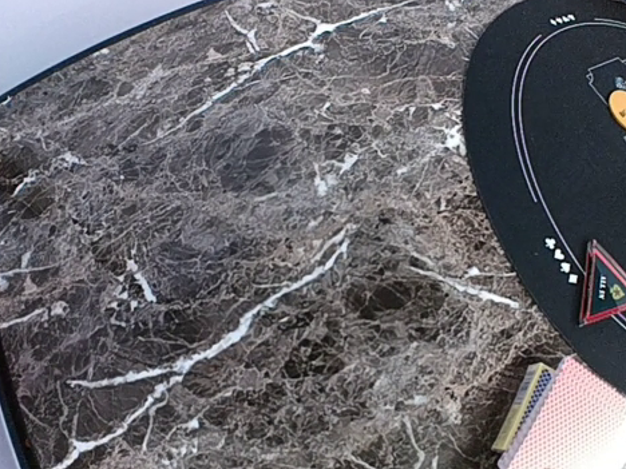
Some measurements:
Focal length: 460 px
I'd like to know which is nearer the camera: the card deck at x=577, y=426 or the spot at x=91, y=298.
the card deck at x=577, y=426

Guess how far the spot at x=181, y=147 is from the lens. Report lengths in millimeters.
355 millimeters

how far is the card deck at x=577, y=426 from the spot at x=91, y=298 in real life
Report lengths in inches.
13.7 inches

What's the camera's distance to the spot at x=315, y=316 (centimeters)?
30.5 centimeters

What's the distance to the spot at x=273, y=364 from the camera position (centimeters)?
29.4 centimeters

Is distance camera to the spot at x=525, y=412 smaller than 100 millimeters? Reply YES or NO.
NO

